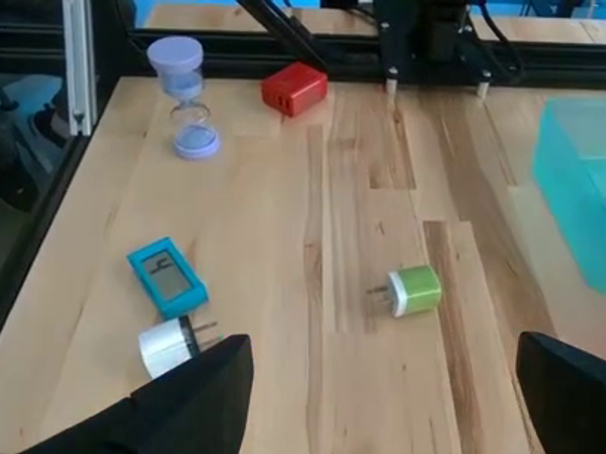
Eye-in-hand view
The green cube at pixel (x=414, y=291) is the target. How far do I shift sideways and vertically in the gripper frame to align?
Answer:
The gripper should go 3.6 cm right and 8.1 cm down.
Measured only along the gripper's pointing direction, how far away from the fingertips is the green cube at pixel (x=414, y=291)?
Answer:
Roughly 22.4 cm ahead of the tips.
